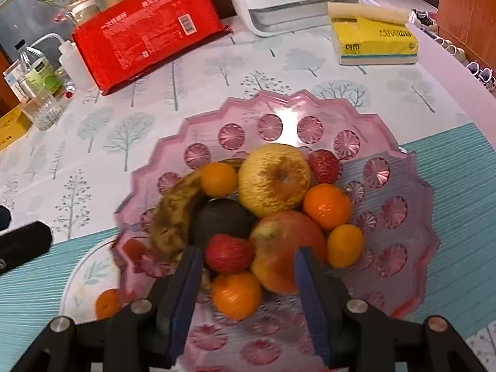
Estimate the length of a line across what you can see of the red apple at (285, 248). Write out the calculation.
Real size ≈ 6.3 cm
Edge pixels: (258, 279), (311, 219)
Size in pixels = √((311 - 258)² + (279 - 219)²) = 80 px
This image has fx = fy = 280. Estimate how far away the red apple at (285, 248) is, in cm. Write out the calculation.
Depth = focal length · real size / size in pixels = 280 · 6.3 / 80 = 22.1 cm
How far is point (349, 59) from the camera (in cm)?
39.7
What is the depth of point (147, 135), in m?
0.411
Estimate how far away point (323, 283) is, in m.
0.090
